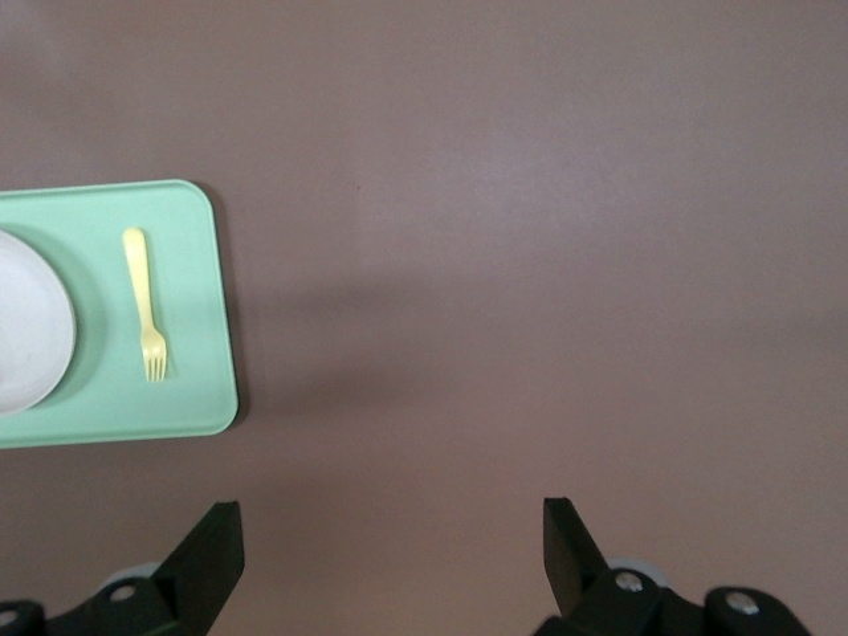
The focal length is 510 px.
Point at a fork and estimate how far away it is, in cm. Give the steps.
Location: (143, 305)
Edge pixels: (133, 226), (159, 380)
Span in the image = sqrt((159 - 133)^2 + (380 - 226)^2) = 156 px
Physical span: about 16.2 cm
Distance = focal length * physical span / span in the image = 510 * 16.2 / 156 = 53.0 cm
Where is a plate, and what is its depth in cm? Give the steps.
Location: (27, 319)
Edge pixels: (37, 253), (37, 402)
Span in the image = 402 - 253 = 149 px
Physical span: about 15.8 cm
Distance = focal length * physical span / span in the image = 510 * 15.8 / 149 = 54.1 cm
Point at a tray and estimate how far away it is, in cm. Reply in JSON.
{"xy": [200, 412], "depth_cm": 55.1}
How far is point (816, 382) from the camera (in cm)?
54.2
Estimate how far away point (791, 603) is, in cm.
58.9
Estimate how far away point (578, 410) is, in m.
0.550
